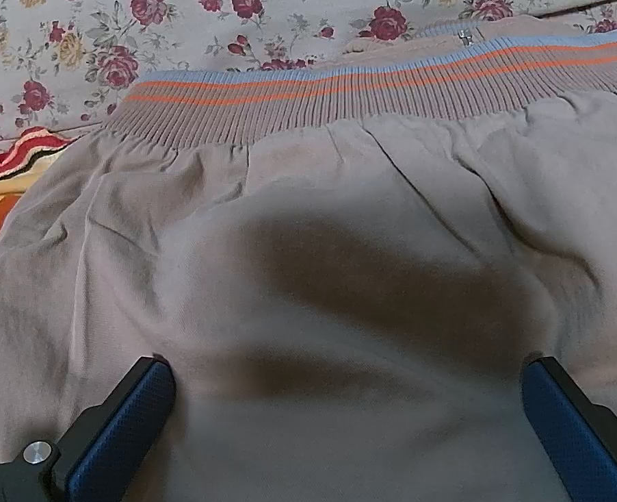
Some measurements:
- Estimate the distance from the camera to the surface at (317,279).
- 110 millimeters
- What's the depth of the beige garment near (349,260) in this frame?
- 110 millimeters
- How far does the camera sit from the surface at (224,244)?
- 117 millimeters
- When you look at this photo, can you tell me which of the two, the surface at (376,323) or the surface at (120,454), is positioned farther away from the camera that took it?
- the surface at (376,323)
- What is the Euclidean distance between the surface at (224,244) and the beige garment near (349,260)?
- 35 millimeters
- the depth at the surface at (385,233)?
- 111 millimeters
